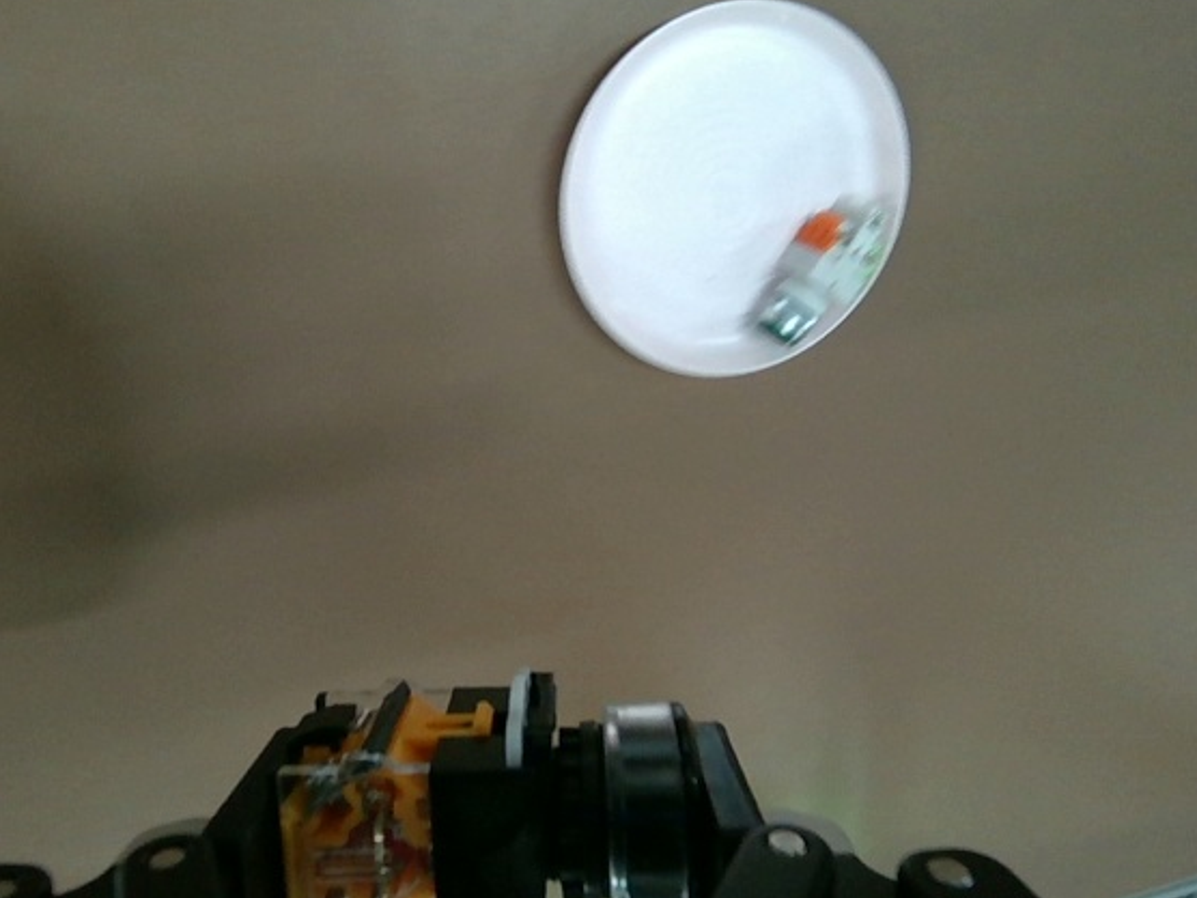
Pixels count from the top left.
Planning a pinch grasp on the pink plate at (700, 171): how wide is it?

19 centimetres

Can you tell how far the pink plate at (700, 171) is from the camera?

43 centimetres

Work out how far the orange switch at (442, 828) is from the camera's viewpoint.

12 centimetres

